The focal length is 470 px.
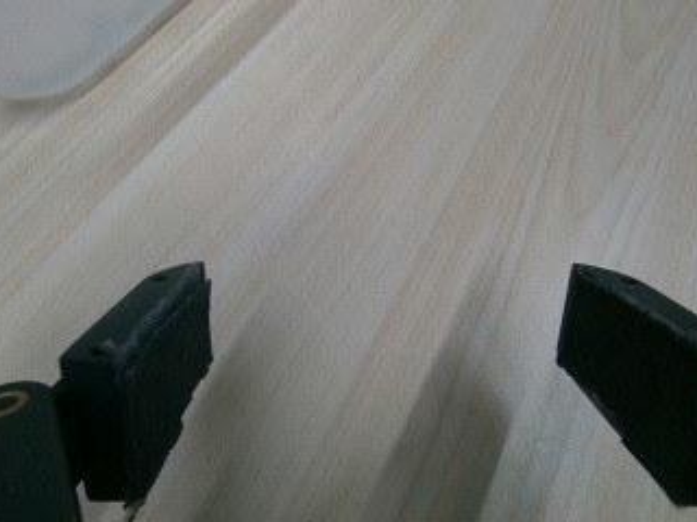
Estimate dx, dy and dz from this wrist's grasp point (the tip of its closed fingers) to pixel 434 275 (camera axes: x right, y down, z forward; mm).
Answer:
(15, -4, 19)

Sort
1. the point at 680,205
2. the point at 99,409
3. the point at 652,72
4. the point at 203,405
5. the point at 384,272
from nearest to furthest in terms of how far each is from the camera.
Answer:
1. the point at 99,409
2. the point at 203,405
3. the point at 384,272
4. the point at 680,205
5. the point at 652,72

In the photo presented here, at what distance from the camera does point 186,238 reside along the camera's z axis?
0.422 feet

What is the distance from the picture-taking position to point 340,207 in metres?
0.14

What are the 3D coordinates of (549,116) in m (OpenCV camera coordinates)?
(0.070, -0.050, 0.164)

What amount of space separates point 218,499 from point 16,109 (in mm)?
127

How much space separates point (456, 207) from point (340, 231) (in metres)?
0.04

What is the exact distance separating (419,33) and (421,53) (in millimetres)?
10

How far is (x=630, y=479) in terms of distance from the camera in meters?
0.12

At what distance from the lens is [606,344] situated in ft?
0.27

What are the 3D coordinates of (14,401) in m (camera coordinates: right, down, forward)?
(-0.045, 0.019, 0.062)

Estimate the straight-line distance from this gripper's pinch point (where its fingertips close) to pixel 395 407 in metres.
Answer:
0.03

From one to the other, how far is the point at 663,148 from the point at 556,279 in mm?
71

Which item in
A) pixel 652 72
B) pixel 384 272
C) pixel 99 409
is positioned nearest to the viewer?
pixel 99 409

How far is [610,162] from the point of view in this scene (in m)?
0.16

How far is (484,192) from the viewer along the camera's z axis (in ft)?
0.48

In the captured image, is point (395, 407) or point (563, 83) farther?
point (563, 83)

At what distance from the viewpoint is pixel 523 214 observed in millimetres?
145

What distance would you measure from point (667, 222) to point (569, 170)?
34 mm

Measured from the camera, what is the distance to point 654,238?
147 mm

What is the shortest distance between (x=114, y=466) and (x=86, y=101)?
12.1cm

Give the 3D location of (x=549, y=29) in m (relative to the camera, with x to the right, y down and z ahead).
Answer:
(0.078, -0.090, 0.184)

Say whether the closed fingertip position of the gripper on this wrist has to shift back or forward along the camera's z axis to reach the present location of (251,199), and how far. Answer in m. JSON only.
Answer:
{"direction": "forward", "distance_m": 0.023}

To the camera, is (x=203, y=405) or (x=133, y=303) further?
(x=203, y=405)

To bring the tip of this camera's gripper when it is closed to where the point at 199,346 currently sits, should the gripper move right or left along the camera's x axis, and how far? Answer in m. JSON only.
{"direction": "left", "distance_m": 0.036}

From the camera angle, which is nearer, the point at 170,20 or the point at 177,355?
the point at 177,355

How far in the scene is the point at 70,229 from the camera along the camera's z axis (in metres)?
0.13
